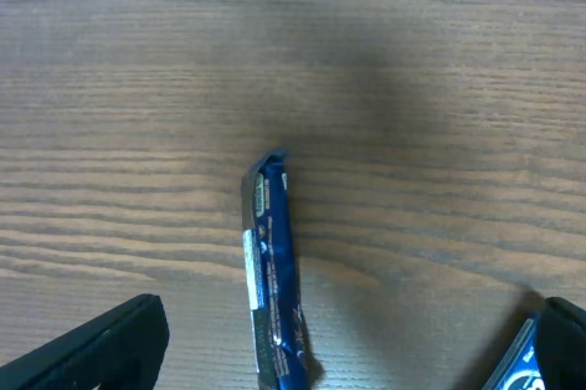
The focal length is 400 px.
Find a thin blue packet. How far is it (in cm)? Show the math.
Pixel: (271, 262)
Edge pixels: (248, 279), (297, 273)
Size in the image = √((297 - 248)² + (279 - 273)²) = 49 px
Actual size ≈ 2.7 cm
Depth = focal length · actual size / size in the image = 400 · 2.7 / 49 = 22.0 cm
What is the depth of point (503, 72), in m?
0.27
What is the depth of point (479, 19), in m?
0.28
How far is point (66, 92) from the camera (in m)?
0.27
